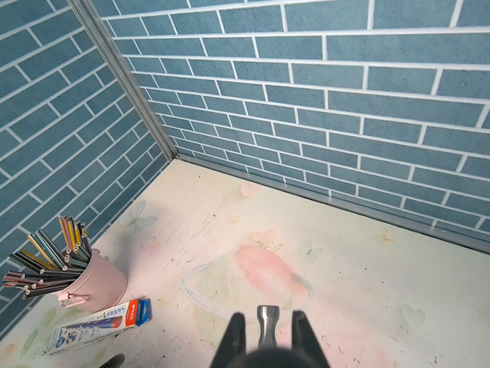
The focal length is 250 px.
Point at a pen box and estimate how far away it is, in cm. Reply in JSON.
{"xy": [126, 315], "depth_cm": 49.2}
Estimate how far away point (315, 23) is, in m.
0.36
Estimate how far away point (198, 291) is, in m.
0.51
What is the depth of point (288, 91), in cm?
46.6
